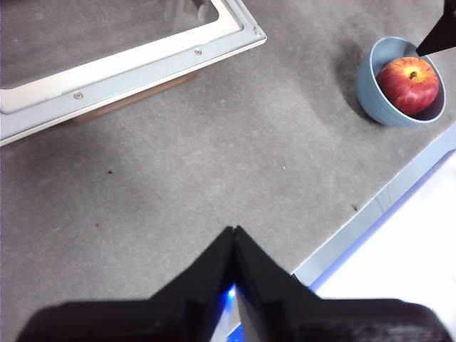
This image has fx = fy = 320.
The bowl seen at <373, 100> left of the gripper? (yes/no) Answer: no
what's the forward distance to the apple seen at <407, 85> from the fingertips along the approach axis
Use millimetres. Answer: 303
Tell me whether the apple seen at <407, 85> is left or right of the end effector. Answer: right
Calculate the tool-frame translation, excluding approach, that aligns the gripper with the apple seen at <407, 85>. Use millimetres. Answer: right 210, then up 31
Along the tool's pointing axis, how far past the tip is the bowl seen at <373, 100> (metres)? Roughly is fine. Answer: 0.30
